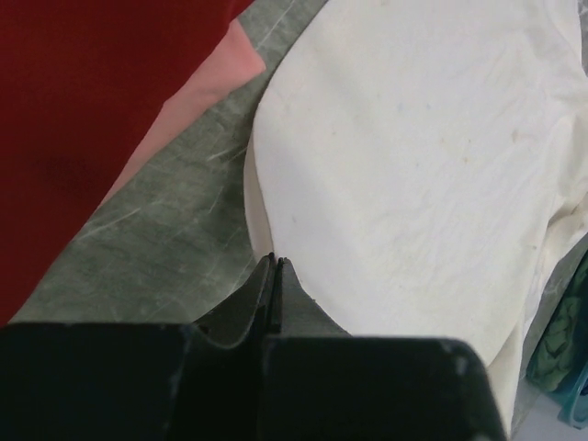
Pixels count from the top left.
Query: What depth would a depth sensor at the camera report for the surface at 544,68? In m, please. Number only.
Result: 0.412
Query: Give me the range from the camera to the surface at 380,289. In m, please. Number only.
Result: 0.354
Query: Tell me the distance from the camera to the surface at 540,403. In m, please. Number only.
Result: 0.774
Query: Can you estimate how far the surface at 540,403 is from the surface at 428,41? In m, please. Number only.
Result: 0.840
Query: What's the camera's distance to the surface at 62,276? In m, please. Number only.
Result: 0.193
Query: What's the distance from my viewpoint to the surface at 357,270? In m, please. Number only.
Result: 0.329
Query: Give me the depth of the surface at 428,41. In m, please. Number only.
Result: 0.298
